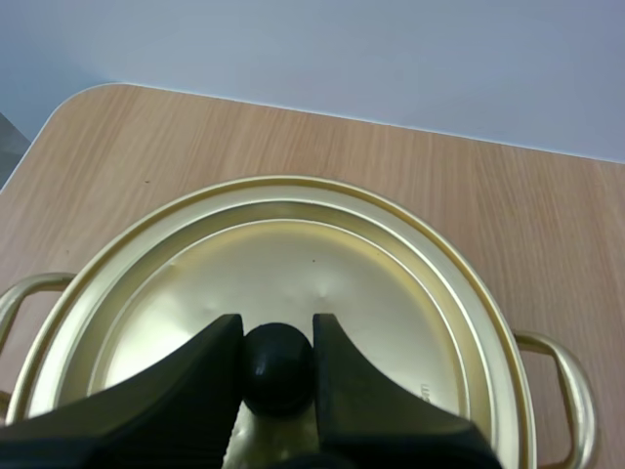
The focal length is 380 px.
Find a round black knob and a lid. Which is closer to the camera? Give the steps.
Round black knob: at (276, 366), depth ≈ 11.2 cm
Lid: at (404, 313), depth ≈ 15.3 cm
Comparison: 11.2 < 15.3
Closer: round black knob
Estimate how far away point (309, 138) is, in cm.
28.4
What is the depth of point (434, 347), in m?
0.147
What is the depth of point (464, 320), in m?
0.145
